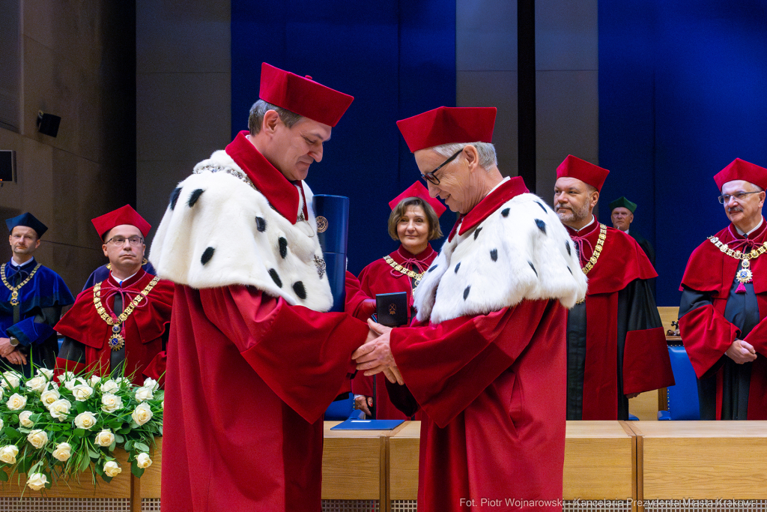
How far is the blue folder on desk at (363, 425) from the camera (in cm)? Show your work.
Opposite edges: (330, 429), (404, 421)
True span ≈ 28.5 cm
Apparent span = √((404 − 330)² + (429 − 421)²) = 74 px
Focal length ≈ 1330 px
Depth = focal length × true span / apparent span = 1330 × 28.5 / 74 = 512.2 cm
